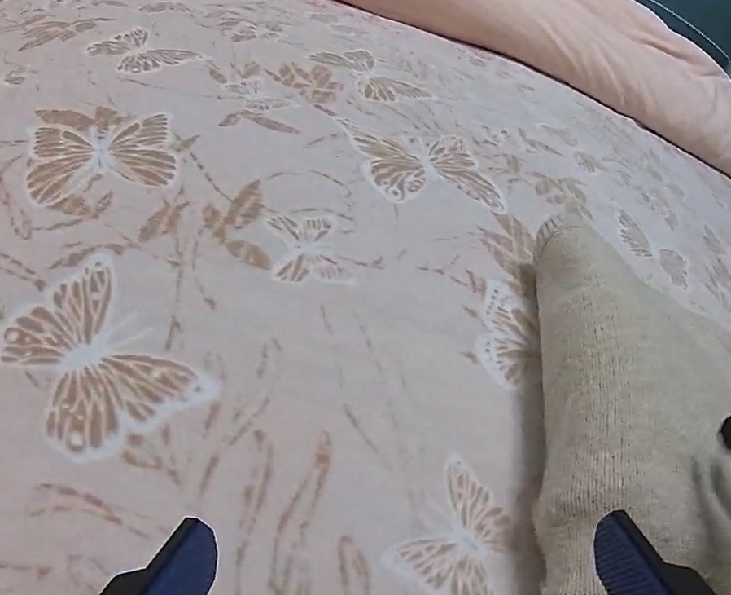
The actual distance between the spot at pixel [406, 2] and the butterfly-print bedspread at [159, 254] is close to seventy-seven centimetres.
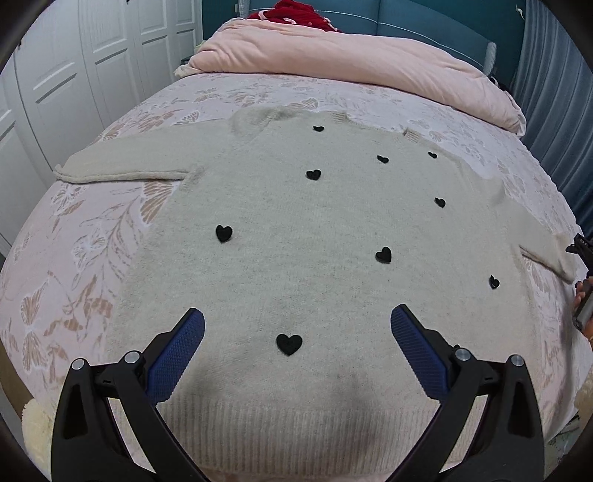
The actual distance between the ribbed hem at [296, 422] and the cream sweater at [314, 230] is close to eighteen centimetres.
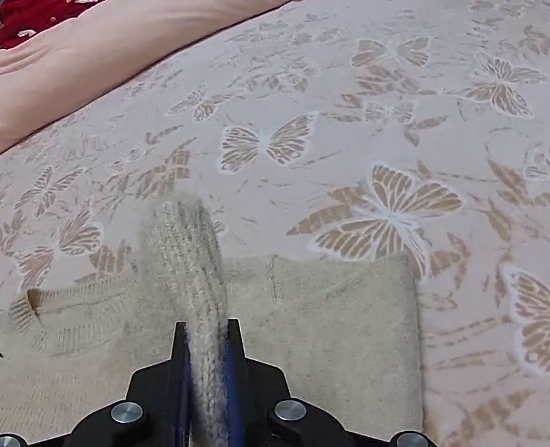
The actual distance between the bed at [524, 77] and the beige knit sweater at [326, 320] is close to forty-three centimetres.
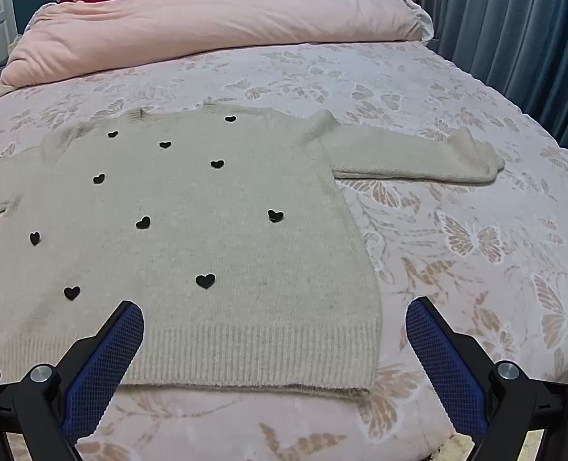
The actual distance between the spot at pixel [400, 447] and the spot at pixel [456, 398] is close to twenty-three centimetres.
